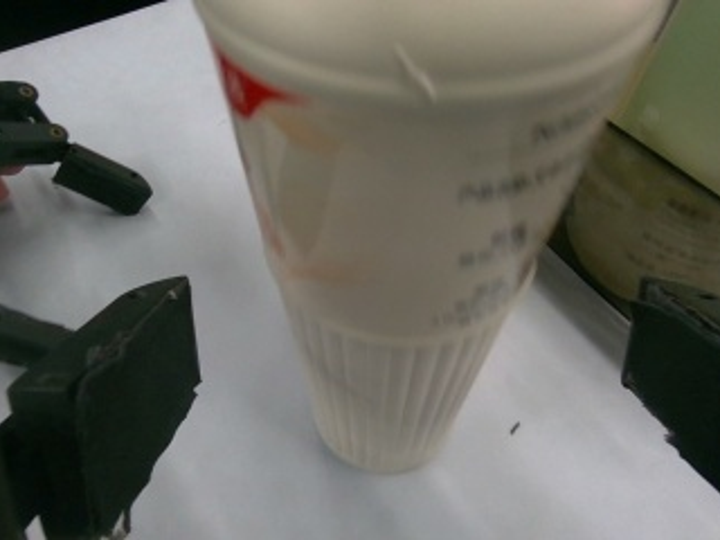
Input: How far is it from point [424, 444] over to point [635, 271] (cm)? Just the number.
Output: 11.1
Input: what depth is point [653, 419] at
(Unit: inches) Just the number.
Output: 7.4
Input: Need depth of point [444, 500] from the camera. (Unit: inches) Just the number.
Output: 6.9
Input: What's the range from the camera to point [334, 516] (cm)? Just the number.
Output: 17.4
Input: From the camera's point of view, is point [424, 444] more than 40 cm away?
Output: no
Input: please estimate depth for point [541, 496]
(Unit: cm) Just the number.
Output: 17.5
